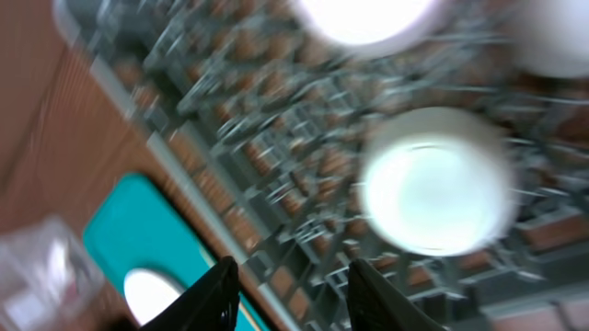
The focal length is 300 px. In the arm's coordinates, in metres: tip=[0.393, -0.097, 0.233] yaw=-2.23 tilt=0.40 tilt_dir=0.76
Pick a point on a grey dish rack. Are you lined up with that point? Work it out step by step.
Grey dish rack: pixel (212, 70)
Where the gripper would land: (375, 138)
Offset right in the picture ≈ -0.203 m
Offset up in the picture ≈ 0.044 m
Picture right, in the arm's axes = (cos(yaw), sin(yaw)) = (cos(-2.23), sin(-2.23)) = (-0.612, -0.790)
Picture up, in the arm's axes = (-sin(yaw), cos(yaw)) = (0.790, -0.612)
Move = offset right × picture right + offset up × picture up = -0.203 × (-0.612, -0.790) + 0.044 × (0.790, -0.612) = (0.159, 0.133) m
New position = tip + move = (0.393, -0.097) + (0.159, 0.133) = (0.552, 0.036) m
Distance to move = √(0.159² + 0.133²) = 0.207 m
Lined up (within 0.02 m)? 0.207 ≥ 0.02, so no
